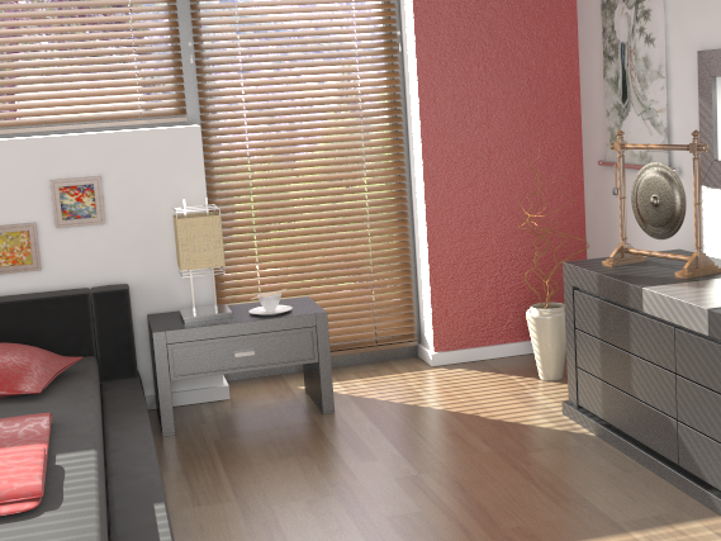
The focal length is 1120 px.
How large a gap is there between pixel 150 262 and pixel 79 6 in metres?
1.17

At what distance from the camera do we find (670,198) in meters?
3.89

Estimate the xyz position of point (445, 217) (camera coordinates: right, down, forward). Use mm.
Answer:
(395, -247, 5209)

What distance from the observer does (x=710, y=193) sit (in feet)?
13.9

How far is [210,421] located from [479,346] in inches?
54.8

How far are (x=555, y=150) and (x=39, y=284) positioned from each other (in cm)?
241

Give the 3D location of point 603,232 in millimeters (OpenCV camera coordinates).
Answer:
(1132, -177, 5195)

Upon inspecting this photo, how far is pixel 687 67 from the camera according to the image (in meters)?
4.31

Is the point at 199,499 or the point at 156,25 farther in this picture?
the point at 156,25

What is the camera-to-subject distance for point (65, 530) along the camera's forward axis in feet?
8.98

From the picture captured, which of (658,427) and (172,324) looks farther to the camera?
(172,324)

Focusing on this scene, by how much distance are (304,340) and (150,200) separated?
905 mm

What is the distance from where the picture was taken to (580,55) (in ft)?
17.2

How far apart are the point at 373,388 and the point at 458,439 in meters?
0.85

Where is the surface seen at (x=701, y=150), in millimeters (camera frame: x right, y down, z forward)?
(1146, -404, 3740)

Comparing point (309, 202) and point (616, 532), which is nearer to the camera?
point (616, 532)

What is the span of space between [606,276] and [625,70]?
125cm

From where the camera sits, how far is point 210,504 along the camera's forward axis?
3.70m

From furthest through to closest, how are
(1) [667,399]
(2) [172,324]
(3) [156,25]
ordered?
(3) [156,25] → (2) [172,324] → (1) [667,399]

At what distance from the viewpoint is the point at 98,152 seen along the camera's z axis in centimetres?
471

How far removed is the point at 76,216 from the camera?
4724 mm

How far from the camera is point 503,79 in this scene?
17.0 ft

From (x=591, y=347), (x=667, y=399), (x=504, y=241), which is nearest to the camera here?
(x=667, y=399)
